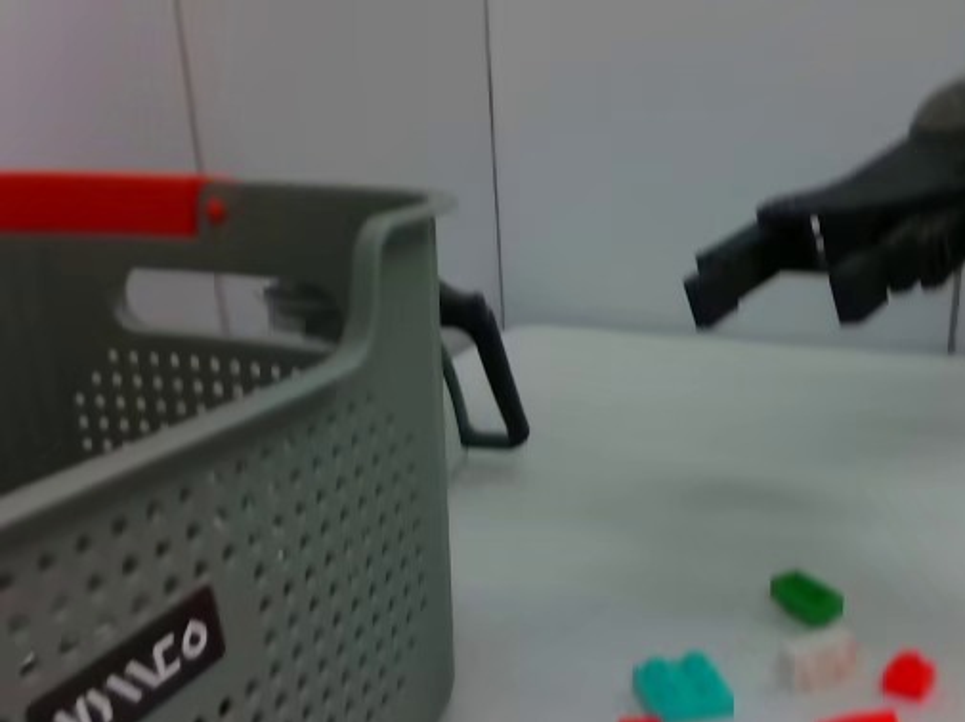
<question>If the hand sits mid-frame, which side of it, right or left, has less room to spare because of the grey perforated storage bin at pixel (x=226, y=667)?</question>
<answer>left</answer>
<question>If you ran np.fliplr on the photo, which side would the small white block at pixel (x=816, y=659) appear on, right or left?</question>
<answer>left</answer>
